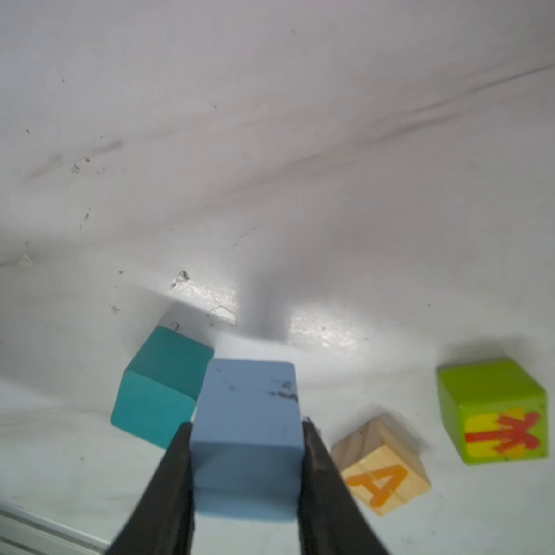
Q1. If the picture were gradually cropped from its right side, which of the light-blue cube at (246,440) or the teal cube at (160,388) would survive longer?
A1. The teal cube

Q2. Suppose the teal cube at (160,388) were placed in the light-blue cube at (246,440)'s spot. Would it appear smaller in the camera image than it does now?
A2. No

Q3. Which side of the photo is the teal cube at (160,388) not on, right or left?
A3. Right

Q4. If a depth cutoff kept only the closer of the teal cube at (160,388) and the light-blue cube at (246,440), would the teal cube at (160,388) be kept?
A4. No

